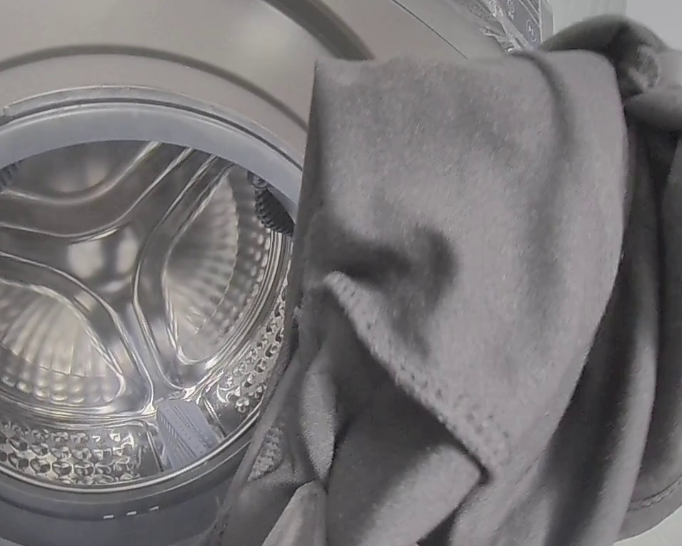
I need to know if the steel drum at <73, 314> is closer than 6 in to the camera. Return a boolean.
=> false
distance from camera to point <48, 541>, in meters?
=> 0.179
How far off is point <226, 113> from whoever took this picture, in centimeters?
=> 16.3
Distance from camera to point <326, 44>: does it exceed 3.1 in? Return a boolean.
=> true
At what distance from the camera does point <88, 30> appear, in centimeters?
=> 11.7
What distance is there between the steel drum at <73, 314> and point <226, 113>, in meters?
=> 0.388
